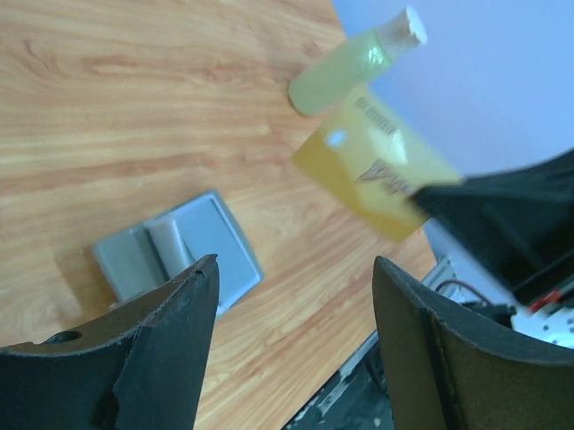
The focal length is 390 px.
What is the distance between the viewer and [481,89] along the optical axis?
68.0 centimetres

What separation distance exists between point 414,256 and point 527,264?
476 millimetres

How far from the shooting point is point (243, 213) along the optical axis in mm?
405

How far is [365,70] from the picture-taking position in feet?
1.59

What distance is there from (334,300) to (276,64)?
1.081ft

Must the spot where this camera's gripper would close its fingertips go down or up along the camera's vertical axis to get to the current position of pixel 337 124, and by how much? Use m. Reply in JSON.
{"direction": "up", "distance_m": 0.065}

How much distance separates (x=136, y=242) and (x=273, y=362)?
183 mm

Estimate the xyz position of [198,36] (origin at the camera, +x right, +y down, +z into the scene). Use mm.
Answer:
(-100, -202, 442)

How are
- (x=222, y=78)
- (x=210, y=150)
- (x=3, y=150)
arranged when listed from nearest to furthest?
(x=3, y=150) < (x=210, y=150) < (x=222, y=78)

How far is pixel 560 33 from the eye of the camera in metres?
0.60

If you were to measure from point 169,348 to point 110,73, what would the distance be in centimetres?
31.9

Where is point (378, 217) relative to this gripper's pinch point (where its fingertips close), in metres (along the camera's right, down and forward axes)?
(0.049, -0.018, 0.070)

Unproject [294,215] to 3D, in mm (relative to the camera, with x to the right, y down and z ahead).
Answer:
(9, 1, 467)

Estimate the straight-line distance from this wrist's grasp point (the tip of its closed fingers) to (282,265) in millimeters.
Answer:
277

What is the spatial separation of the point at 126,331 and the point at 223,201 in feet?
1.00

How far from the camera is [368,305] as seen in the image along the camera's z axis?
0.52 meters

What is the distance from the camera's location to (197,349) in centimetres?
11.6

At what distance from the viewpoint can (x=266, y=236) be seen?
1.379ft

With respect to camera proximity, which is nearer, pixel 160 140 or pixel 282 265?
pixel 160 140

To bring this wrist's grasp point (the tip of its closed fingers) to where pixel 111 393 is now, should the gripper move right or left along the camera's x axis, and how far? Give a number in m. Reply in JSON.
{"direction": "left", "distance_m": 0.032}

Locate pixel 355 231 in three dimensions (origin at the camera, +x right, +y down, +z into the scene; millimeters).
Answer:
(99, 24, 556)

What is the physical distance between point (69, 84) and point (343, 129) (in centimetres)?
23.9

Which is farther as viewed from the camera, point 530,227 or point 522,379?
point 530,227

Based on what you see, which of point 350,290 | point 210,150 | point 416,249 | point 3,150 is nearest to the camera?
point 3,150

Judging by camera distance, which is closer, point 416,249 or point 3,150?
point 3,150

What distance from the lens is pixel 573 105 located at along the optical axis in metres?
0.60

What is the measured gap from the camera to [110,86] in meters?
0.34
